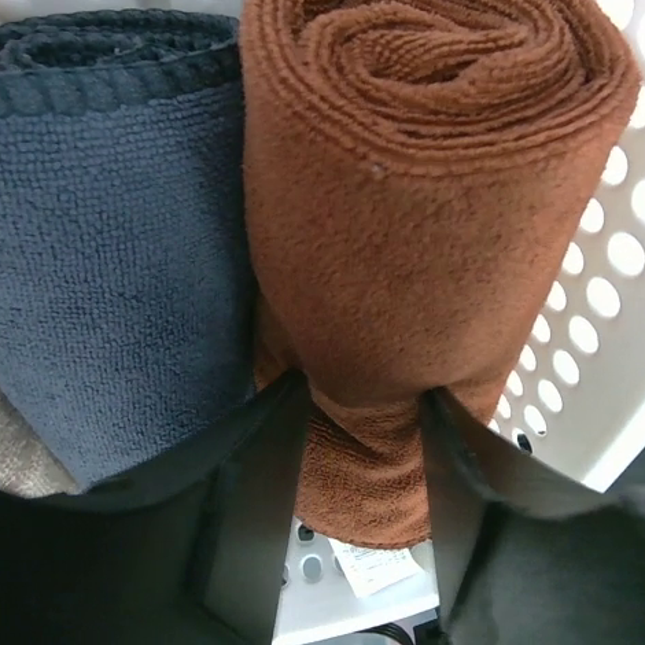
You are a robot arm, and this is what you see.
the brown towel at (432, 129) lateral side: Right
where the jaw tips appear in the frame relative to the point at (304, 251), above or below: Below
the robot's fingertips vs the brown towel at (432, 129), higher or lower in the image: Lower
